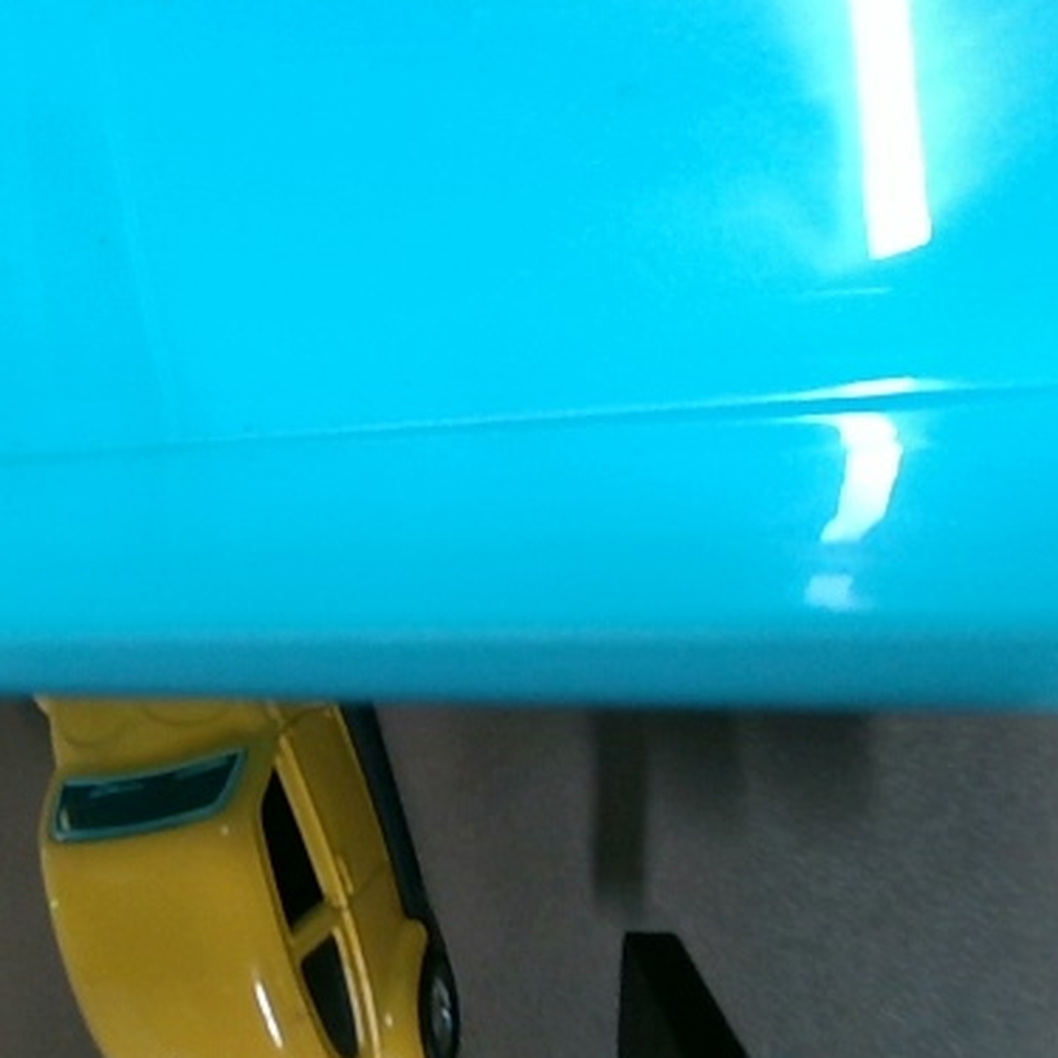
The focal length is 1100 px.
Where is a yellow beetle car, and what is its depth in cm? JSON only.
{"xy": [244, 926], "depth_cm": 14.3}
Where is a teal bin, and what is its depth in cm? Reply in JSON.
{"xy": [672, 297], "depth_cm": 14.4}
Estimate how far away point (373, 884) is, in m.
0.161
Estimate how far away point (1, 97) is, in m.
0.167
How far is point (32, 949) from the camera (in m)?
0.197
